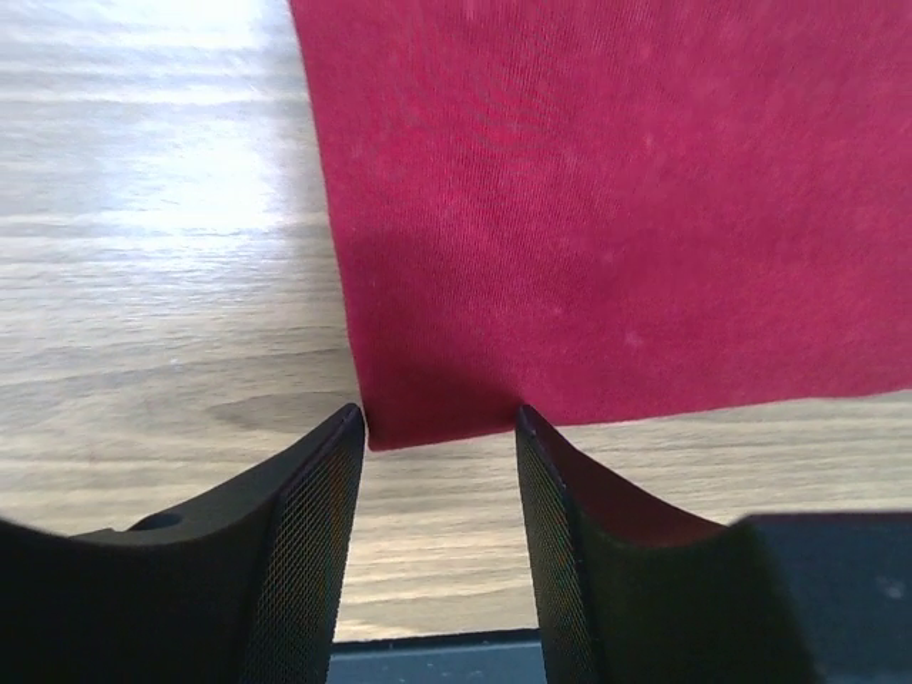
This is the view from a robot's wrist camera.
### How far is the red cloth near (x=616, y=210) from my fingertips? Use inches. Digits only.
2.8

